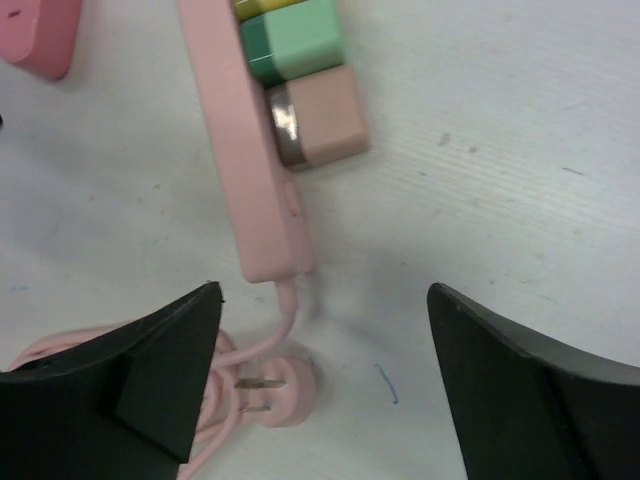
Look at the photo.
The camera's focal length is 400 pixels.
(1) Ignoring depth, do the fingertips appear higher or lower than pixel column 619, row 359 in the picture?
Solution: Higher.
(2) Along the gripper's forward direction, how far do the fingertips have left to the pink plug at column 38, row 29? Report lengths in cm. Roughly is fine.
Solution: ~16 cm.
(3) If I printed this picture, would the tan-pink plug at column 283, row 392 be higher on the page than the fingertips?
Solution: No.
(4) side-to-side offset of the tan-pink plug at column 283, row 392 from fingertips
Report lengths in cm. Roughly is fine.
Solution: Left by 2 cm.
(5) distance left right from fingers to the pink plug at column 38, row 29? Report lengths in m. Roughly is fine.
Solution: Left by 0.16 m.
